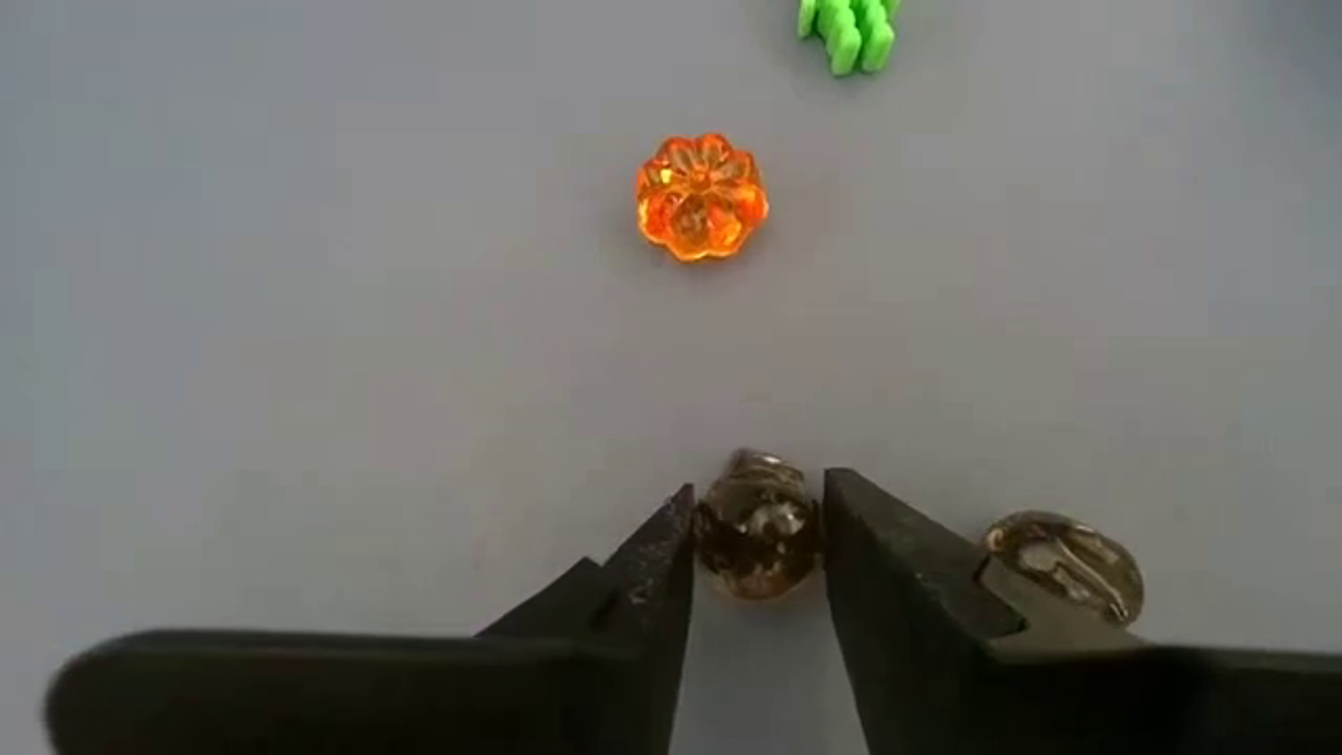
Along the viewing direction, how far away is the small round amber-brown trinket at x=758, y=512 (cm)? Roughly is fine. 10
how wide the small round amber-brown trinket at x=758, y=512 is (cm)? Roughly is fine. 2
